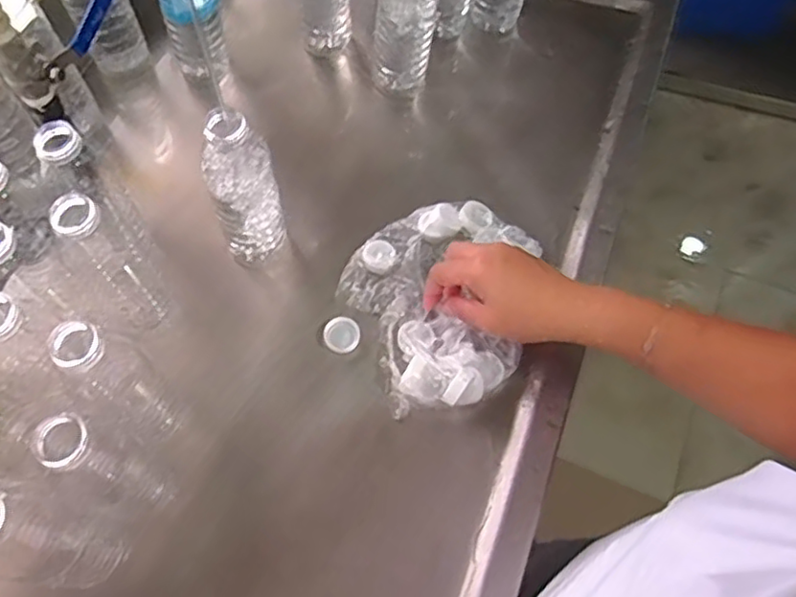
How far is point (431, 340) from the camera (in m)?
0.56
